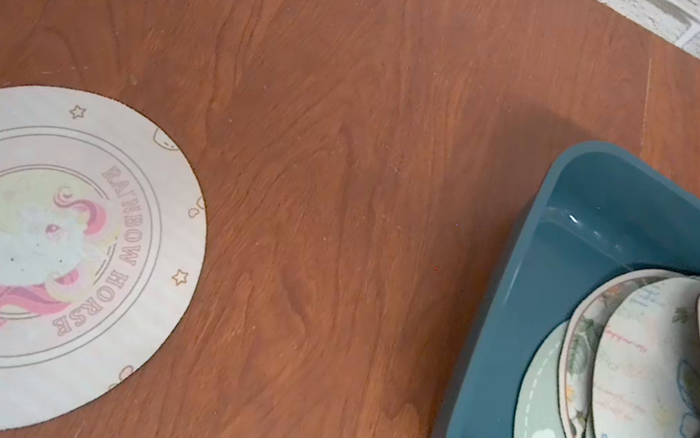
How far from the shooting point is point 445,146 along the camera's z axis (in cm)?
34.5

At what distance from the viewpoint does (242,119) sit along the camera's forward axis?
323 millimetres

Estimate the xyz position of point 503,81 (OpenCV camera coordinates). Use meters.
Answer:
(0.132, -0.110, 0.375)

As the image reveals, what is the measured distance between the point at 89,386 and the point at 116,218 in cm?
8.6

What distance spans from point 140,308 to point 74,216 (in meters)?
0.06

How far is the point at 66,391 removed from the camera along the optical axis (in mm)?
261

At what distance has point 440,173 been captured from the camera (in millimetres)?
336

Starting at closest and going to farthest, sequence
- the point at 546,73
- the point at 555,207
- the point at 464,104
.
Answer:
1. the point at 555,207
2. the point at 464,104
3. the point at 546,73

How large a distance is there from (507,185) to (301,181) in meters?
0.16

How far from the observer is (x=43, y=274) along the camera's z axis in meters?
0.28

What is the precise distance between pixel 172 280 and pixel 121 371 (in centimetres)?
5.0

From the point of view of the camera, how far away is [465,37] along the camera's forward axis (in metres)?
0.38

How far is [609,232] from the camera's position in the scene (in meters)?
0.34

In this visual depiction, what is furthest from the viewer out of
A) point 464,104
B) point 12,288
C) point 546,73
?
point 546,73

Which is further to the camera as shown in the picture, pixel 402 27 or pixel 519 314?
pixel 402 27

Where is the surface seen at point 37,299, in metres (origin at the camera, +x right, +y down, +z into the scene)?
(-0.161, 0.039, 0.273)

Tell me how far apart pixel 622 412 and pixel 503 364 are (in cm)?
8.3

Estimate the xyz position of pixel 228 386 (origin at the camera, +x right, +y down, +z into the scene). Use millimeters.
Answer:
(-65, 87, 275)

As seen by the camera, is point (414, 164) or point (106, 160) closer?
point (106, 160)

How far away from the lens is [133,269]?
0.28 meters

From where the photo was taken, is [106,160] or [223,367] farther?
[106,160]

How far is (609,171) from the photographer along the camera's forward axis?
29.4 cm

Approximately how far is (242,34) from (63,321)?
0.20m
